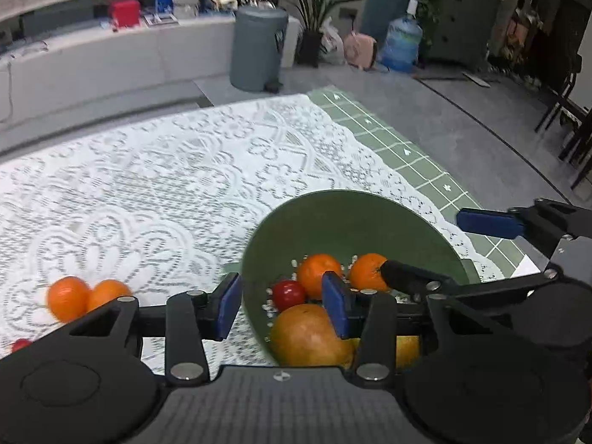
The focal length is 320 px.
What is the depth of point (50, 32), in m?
1.121
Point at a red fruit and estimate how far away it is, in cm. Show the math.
Position in the image: (287, 292)
Opposite edges: (273, 299), (303, 287)
Span in pixels = sqrt((303 - 273)**2 + (299 - 287)**2) = 32 px
True span ~ 2.9 cm
Depth = focal length * true span / span in pixels = 320 * 2.9 / 32 = 29.0 cm
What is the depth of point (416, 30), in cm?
193.6
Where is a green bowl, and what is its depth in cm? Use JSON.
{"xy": [342, 224], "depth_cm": 31.0}
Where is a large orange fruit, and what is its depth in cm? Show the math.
Position in the image: (308, 273)
Opposite edges: (304, 288), (333, 257)
Span in pixels = sqrt((333 - 304)**2 + (288 - 257)**2) = 42 px
True span ~ 3.9 cm
Depth = focal length * true span / span in pixels = 320 * 3.9 / 42 = 29.7 cm
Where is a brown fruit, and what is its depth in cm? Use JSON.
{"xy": [304, 339], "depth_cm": 21.1}
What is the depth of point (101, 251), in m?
0.300
